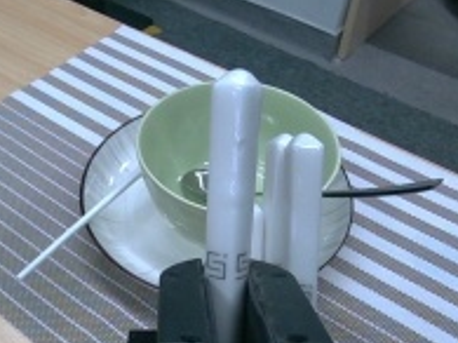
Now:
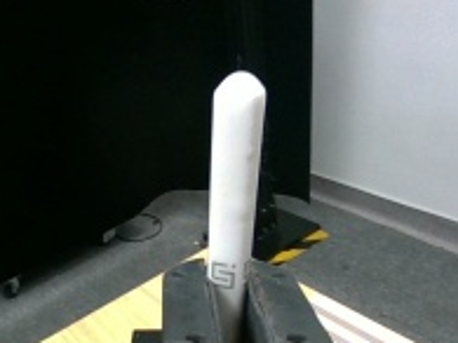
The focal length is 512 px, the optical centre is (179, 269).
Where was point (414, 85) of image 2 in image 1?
out of view
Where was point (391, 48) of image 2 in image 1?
out of view
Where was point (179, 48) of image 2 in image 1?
out of view
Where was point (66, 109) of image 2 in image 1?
out of view
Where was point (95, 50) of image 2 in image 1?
out of view
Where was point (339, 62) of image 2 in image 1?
out of view
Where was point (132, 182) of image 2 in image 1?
out of view
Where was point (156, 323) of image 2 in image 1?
out of view
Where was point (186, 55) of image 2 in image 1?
out of view
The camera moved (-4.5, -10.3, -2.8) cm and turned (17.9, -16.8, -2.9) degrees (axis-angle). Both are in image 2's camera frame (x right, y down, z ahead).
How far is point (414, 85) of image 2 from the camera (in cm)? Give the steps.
Match in image 1: out of view, so can't triangulate
Depth by eye ≈ 144.7 cm
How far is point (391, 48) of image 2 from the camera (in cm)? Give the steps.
Match in image 1: out of view, so can't triangulate
Depth by eye ≈ 145.3 cm
